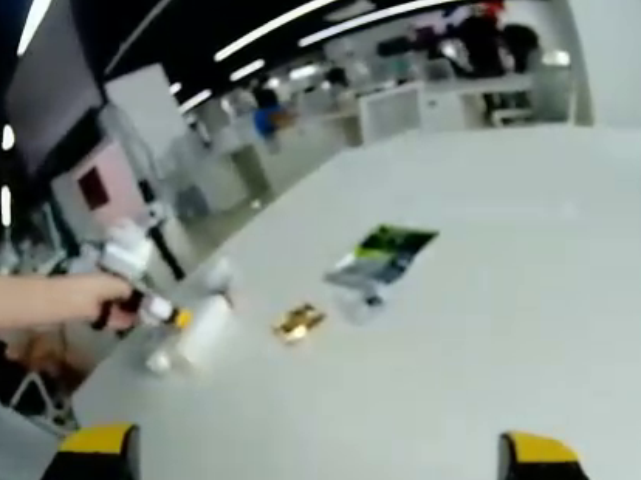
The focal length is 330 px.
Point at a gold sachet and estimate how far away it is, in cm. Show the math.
Position in the image: (296, 322)
Endpoints: (280, 338), (315, 307)
Size in pixels = √((315 − 280)² + (338 − 307)²) = 47 px
Real size ≈ 6.1 cm
Distance from the camera = focal length × real size / size in pixels = 330 × 6.1 / 47 = 42.8 cm
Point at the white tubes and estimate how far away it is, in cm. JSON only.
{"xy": [203, 336], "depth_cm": 44.9}
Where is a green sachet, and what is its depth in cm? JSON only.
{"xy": [383, 254], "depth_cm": 47.6}
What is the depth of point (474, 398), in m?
0.24
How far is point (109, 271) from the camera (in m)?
0.39
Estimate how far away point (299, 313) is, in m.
0.44
